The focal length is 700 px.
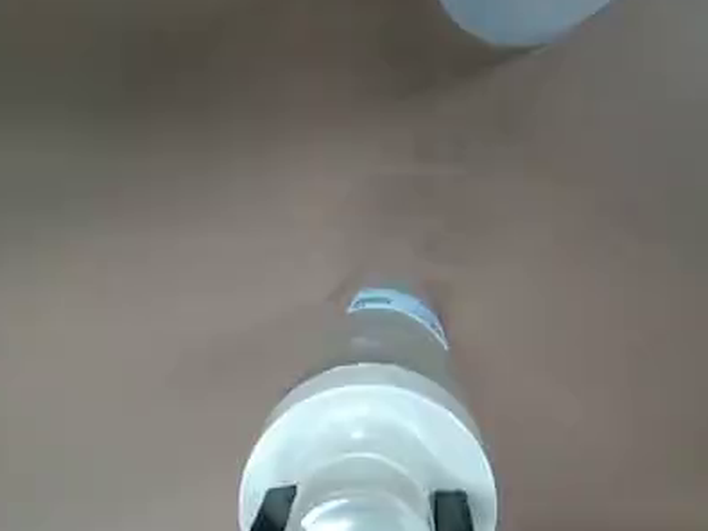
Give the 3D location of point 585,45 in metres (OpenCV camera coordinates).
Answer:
(0.120, -0.114, 0.351)

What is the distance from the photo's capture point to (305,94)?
35.8 centimetres

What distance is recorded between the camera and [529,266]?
0.37 m

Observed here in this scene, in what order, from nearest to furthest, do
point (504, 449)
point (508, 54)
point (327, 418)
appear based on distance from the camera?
1. point (327, 418)
2. point (508, 54)
3. point (504, 449)

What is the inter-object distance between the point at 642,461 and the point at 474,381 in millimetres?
110

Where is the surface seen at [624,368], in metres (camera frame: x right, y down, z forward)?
(0.150, 0.057, 0.373)

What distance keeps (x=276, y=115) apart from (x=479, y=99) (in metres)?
0.10

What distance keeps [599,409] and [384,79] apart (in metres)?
0.21

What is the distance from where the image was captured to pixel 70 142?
1.197 ft

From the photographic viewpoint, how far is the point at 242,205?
14.44 inches

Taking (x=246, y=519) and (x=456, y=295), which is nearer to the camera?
(x=246, y=519)

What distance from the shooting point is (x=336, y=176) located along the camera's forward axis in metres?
0.36

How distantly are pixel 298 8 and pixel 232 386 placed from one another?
20.0 centimetres

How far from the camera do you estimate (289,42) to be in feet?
1.17

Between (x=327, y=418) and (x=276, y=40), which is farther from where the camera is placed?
(x=276, y=40)

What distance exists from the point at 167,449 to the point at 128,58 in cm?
20.6

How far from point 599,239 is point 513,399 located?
0.10 metres

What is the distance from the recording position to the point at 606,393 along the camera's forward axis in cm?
37.6

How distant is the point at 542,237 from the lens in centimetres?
36.5

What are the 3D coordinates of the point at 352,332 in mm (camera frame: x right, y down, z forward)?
(0, 25, 260)

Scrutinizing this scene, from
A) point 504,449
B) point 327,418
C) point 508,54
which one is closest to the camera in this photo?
point 327,418

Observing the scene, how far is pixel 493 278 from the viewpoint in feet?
1.21

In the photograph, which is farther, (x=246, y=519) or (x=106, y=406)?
(x=106, y=406)
